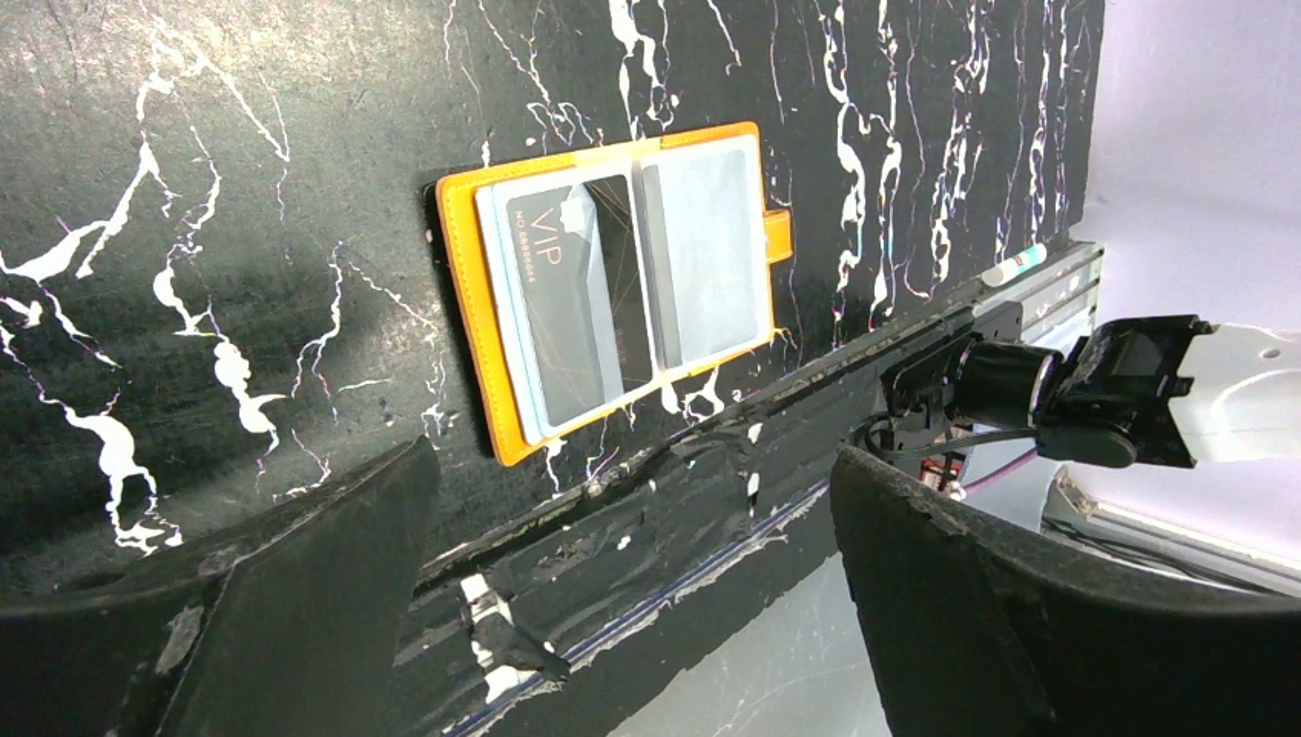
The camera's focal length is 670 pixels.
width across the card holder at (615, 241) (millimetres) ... 99
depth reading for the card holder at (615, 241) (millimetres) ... 253
